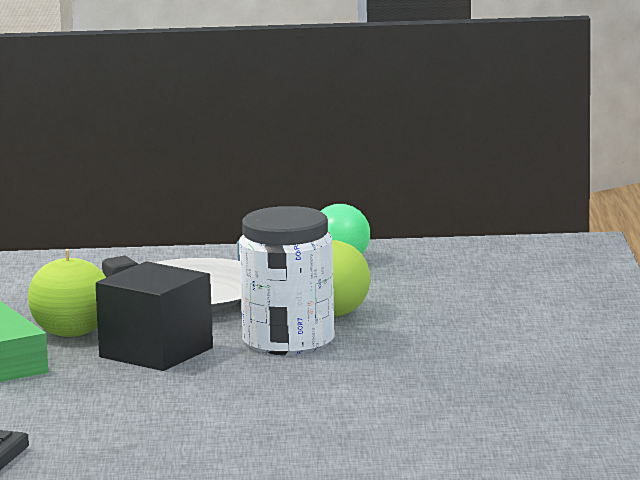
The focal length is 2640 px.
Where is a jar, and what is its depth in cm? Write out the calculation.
Position in the image: (286, 280)
Edges: (284, 206), (289, 354)
Size in the image = sqrt((289 - 284)^2 + (354 - 206)^2) = 148 px
Actual size ≈ 13.3 cm
Distance from the camera = focal length * actual size / size in the image = 2640 * 13.3 / 148 = 237.2 cm
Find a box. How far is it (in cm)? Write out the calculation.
Position in the image: (154, 315)
Edges: (97, 318), (211, 313)
Size in the image = sqrt((211 - 97)^2 + (318 - 313)^2) = 114 px
Actual size ≈ 10.0 cm
Distance from the camera = focal length * actual size / size in the image = 2640 * 10.0 / 114 = 231.6 cm
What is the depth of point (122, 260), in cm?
253.7
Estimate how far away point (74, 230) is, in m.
2.99
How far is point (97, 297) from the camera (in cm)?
230.6
